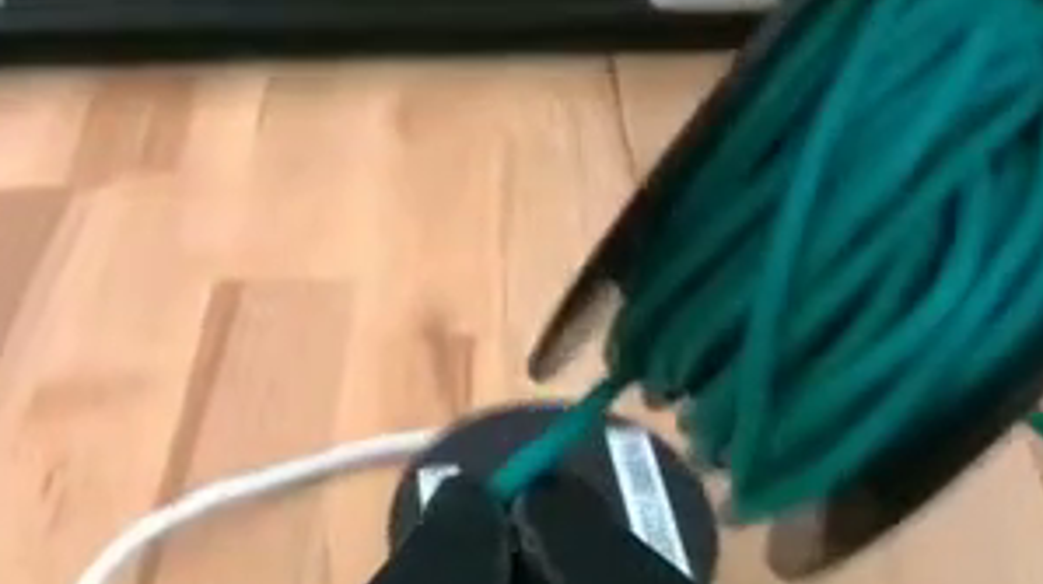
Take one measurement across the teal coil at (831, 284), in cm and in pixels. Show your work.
True size ≈ 3.1 cm
Endpoints: (694, 173), (965, 394)
Size in the image = √((965 − 694)² + (394 − 173)²) = 350 px
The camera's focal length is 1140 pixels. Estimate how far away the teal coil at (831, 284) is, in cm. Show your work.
Distance from the camera = focal length × true size / size in the image = 1140 × 3.1 / 350 = 10.1 cm
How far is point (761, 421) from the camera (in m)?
0.101
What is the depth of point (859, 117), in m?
0.102
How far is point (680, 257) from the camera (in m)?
0.109
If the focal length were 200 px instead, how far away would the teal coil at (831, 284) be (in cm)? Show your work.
Distance from the camera = focal length × true size / size in the image = 200 × 3.1 / 350 = 1.8 cm
